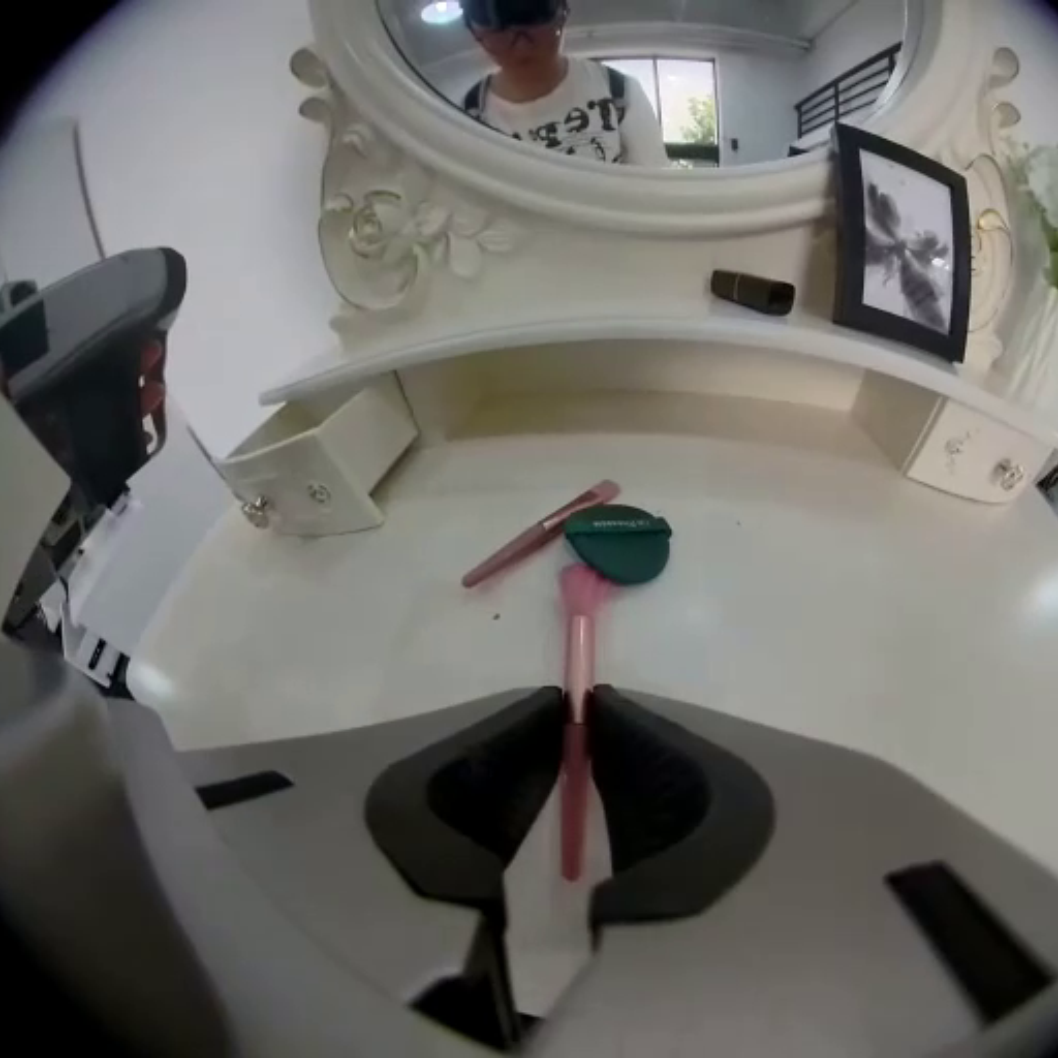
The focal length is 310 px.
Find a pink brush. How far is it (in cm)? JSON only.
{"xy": [544, 530], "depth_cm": 16.6}
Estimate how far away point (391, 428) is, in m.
0.209
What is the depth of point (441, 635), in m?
0.137
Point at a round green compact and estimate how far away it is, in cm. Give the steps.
Position in the image: (618, 542)
Edge pixels: (571, 544), (668, 544)
Size in the image = 668 - 571 = 97 px
Real size ≈ 4.8 cm
Depth = focal length * real size / size in the image = 310 * 4.8 / 97 = 15.3 cm
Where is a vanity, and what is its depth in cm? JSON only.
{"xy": [544, 296], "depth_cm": 23.3}
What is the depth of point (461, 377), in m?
0.263
